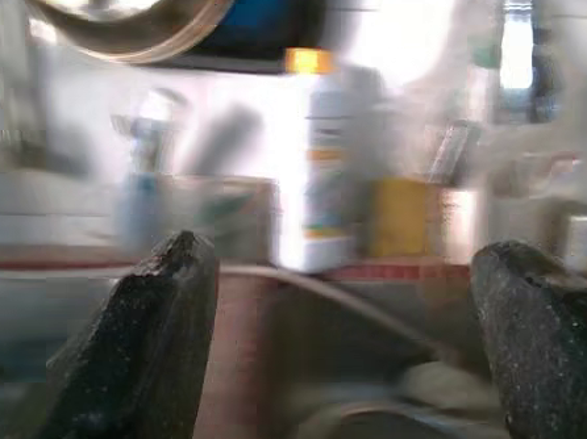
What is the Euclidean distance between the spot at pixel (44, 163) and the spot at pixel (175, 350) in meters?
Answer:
0.631 m
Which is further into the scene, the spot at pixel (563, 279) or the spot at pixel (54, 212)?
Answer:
the spot at pixel (54, 212)
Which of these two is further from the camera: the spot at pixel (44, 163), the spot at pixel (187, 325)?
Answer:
the spot at pixel (44, 163)
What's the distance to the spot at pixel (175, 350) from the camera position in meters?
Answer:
0.071 m
